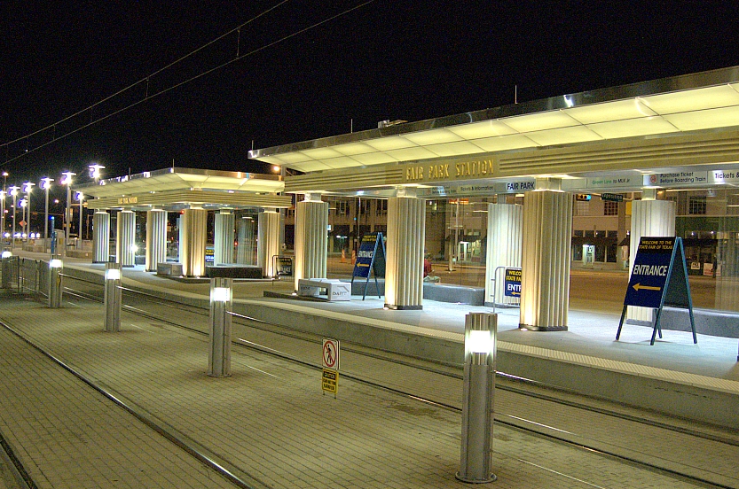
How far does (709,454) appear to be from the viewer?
7763 mm

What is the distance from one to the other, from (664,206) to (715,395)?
7.94 m

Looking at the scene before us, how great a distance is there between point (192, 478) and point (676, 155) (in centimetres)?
977

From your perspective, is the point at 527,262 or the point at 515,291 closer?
the point at 527,262

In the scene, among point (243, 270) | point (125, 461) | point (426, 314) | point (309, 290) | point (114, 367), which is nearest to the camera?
point (125, 461)

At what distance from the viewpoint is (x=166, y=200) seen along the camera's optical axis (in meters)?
34.3

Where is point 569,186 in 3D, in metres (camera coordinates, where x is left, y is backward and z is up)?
(-4.39, -16.64, 1.28)

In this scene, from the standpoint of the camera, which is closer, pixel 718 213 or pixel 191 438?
pixel 191 438

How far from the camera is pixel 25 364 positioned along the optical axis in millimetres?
12290

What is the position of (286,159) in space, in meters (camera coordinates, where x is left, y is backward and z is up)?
(2.53, -23.27, 2.57)

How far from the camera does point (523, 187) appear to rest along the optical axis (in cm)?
1790

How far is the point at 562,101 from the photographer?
1309 cm

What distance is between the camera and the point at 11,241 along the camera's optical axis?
70954 mm

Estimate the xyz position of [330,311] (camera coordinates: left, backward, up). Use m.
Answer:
(0.95, -18.65, -1.64)

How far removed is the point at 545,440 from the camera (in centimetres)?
814

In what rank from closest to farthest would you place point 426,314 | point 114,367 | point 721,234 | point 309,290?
point 114,367
point 721,234
point 426,314
point 309,290

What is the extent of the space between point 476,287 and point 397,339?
8.31 meters

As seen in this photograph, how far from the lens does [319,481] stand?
655 cm

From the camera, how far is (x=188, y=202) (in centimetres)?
3277

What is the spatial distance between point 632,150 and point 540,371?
15.0ft

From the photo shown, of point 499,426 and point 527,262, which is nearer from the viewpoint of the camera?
point 499,426

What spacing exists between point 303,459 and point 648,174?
1071 centimetres

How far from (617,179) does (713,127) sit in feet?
13.1
